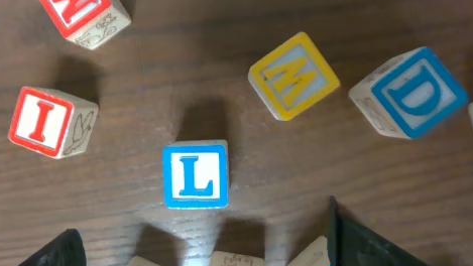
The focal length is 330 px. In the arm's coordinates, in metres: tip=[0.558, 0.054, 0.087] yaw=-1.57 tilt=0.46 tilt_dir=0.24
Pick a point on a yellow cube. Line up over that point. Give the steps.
Yellow cube: pixel (291, 77)
Spot straight below the gripper: (212, 207)
Offset right in the image ≈ 0.036 m
Offset up in the image ≈ 0.060 m
Image right, in the arm's axes = (cos(yaw), sin(yaw)) = (cos(-1.57), sin(-1.57)) = (0.001, -1.000)
Image up, in the arm's axes = (-sin(yaw), cos(yaw)) = (1.000, 0.001)
Move = offset right × image right + offset up × image up = 0.036 × (0.001, -1.000) + 0.060 × (1.000, 0.001) = (0.060, -0.036) m
Goal = tip + move = (0.558, 0.054) + (0.060, -0.036) = (0.618, 0.018) m
Distance to move = √(0.060² + (-0.036)²) = 0.070 m
Lined up before moving (within 0.02 m)? 0.070 ≥ 0.02, so no
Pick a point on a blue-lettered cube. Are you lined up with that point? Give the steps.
Blue-lettered cube: pixel (195, 158)
Spot straight below the gripper: (212, 207)
Offset right in the image ≈ -0.008 m
Offset up in the image ≈ 0.023 m
Image right, in the arm's axes = (cos(yaw), sin(yaw)) = (cos(-1.57), sin(-1.57)) = (0.001, -1.000)
Image up, in the arm's axes = (-sin(yaw), cos(yaw)) = (1.000, 0.001)
Move = offset right × image right + offset up × image up = -0.008 × (0.001, -1.000) + 0.023 × (1.000, 0.001) = (0.023, 0.008) m
Goal = tip + move = (0.558, 0.054) + (0.023, 0.008) = (0.581, 0.062) m
Distance to move = √(0.023² + 0.008²) = 0.024 m
Lined up (within 0.02 m)? 0.024 ≥ 0.02, so no
